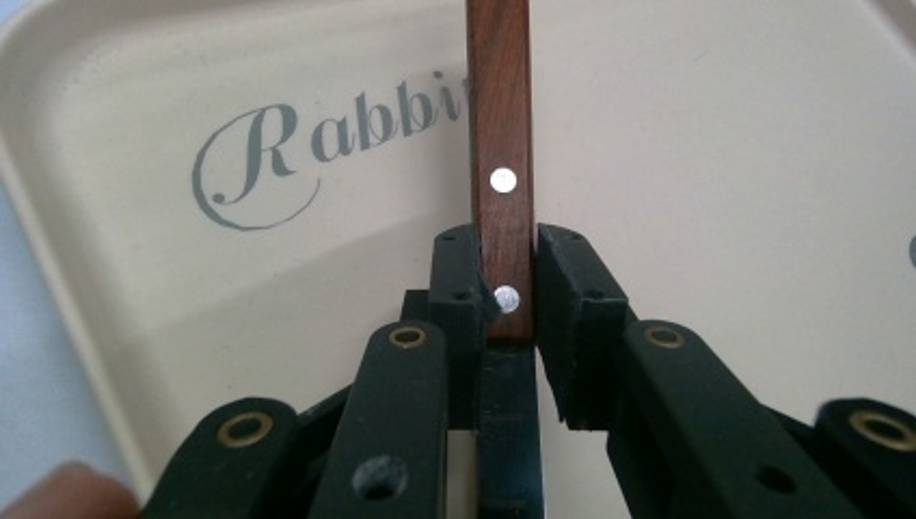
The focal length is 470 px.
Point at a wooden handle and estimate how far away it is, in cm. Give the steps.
Location: (504, 213)
Endpoints: (470, 173), (531, 172)
Size in pixels = √((531 - 470)² + (173 - 172)²) = 61 px
Physical size ≈ 1.3 cm
Distance = focal length × physical size / size in pixels = 470 × 1.3 / 61 = 10.0 cm
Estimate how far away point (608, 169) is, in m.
0.153
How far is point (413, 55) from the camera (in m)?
0.143
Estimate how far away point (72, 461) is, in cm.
8.8
